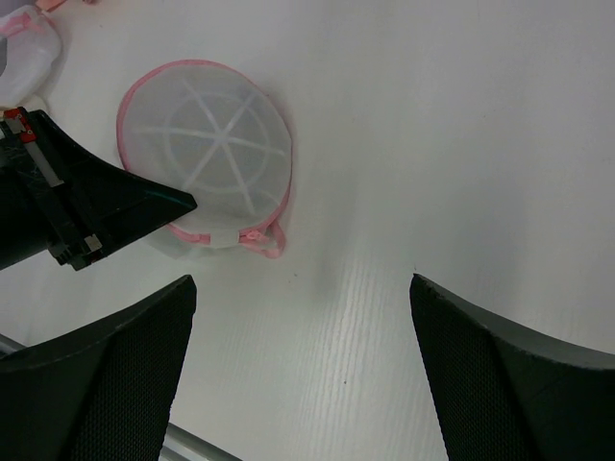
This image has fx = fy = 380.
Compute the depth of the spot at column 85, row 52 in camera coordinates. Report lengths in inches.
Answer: 22.5 in
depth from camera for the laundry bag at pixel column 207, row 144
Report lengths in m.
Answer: 0.300 m
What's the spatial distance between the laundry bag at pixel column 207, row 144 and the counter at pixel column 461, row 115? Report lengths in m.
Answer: 0.204 m
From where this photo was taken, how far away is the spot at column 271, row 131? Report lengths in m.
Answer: 0.338 m
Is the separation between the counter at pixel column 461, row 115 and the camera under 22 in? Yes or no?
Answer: yes
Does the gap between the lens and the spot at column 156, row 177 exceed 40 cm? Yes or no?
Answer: no
